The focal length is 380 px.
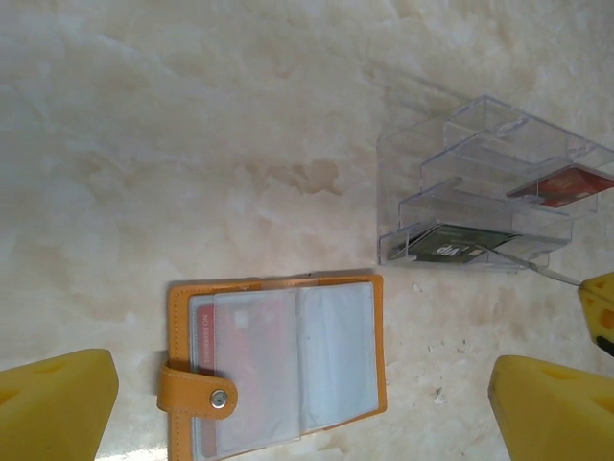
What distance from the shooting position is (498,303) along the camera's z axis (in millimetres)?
376

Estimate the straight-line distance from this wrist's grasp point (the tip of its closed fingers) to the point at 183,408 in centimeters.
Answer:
13.9

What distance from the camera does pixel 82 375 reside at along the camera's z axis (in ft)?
0.263

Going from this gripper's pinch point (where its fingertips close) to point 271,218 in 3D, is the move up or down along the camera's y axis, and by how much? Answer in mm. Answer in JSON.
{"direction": "up", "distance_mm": 45}

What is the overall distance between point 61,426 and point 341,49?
0.998ft

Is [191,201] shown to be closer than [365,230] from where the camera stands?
Yes

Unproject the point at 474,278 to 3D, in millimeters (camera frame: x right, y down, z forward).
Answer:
(167, 42, 360)

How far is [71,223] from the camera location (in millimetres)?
197

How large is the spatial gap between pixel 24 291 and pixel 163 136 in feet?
0.361

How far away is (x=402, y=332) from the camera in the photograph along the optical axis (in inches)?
12.11

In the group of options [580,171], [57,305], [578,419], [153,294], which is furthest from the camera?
[580,171]

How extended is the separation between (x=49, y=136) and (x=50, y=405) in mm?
172

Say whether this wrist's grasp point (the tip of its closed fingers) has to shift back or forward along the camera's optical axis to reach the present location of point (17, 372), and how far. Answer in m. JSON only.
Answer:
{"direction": "back", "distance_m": 0.017}

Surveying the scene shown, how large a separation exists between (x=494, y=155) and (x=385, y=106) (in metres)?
0.096

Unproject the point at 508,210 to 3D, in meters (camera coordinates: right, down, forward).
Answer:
(0.175, -0.019, 0.315)

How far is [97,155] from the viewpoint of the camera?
20.6cm

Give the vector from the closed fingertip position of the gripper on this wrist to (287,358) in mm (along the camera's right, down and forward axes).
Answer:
(-9, 46, 148)

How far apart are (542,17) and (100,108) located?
0.540m

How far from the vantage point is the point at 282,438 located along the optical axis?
0.234m

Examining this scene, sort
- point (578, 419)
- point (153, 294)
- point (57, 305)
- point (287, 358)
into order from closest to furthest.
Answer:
point (578, 419)
point (57, 305)
point (153, 294)
point (287, 358)

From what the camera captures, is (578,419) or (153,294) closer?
(578,419)

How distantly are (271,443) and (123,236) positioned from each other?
152 mm

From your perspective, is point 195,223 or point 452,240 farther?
point 452,240

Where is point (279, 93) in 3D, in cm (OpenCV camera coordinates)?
(-1.5, -10.0, 26.9)

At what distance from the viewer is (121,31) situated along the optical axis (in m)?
0.218

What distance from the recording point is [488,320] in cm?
36.5

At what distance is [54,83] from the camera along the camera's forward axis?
199 millimetres
